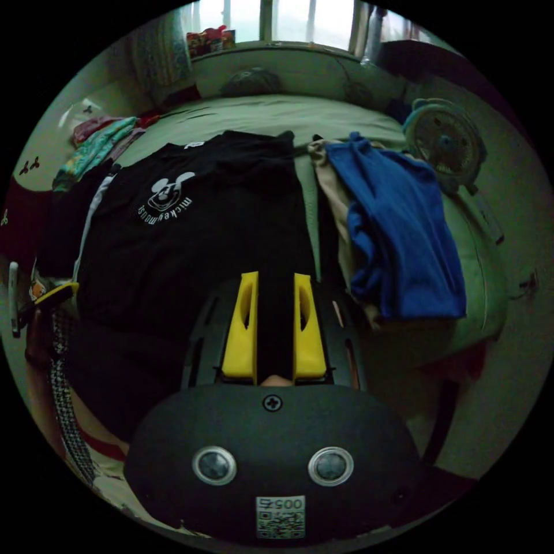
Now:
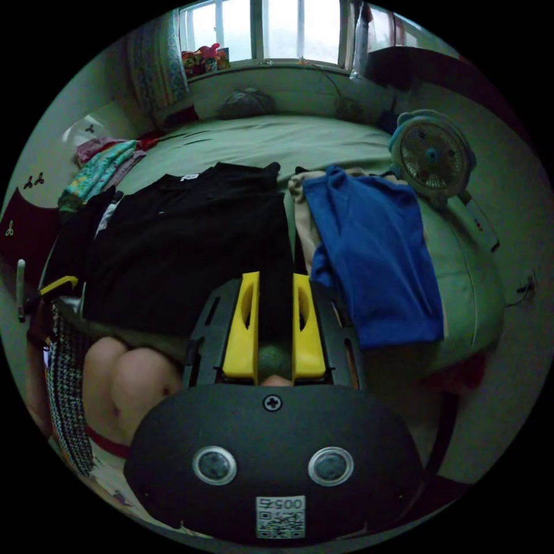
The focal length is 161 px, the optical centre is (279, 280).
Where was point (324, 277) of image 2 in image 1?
[362, 237]
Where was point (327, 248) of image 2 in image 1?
[364, 206]
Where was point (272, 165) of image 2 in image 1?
[286, 134]
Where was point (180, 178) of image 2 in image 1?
[183, 146]
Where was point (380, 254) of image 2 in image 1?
[412, 221]
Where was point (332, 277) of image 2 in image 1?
[371, 237]
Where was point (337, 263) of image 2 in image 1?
[380, 220]
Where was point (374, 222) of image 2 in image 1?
[402, 191]
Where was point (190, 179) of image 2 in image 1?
[195, 146]
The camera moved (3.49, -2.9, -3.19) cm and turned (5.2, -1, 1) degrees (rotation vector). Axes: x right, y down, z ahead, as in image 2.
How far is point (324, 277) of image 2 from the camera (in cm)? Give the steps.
Same point in image 1: (362, 237)
Lens distortion: too large to triangulate
Depth by eye ≈ 18.1 cm
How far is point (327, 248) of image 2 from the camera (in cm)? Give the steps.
Same point in image 1: (364, 206)
Lens distortion: too large to triangulate
Depth by eye ≈ 18.7 cm
